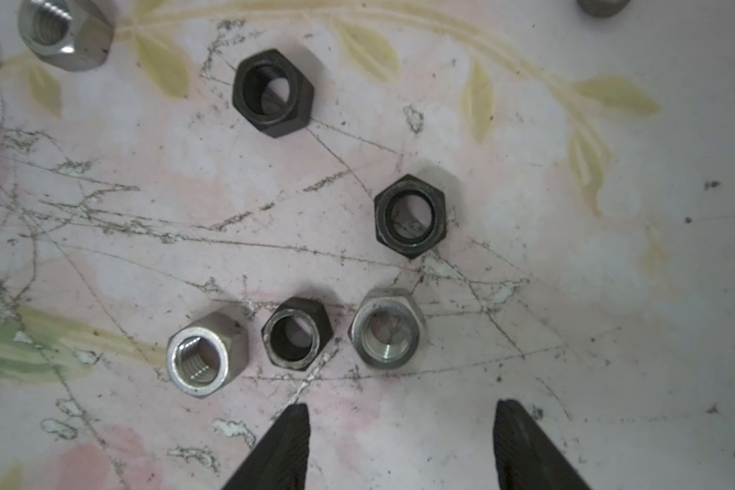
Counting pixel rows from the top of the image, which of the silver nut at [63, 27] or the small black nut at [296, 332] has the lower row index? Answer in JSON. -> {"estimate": "the silver nut"}
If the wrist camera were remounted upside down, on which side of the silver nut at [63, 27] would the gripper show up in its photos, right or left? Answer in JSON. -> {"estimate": "left"}
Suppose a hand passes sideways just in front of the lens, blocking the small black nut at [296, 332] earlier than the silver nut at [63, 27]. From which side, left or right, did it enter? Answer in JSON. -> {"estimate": "right"}
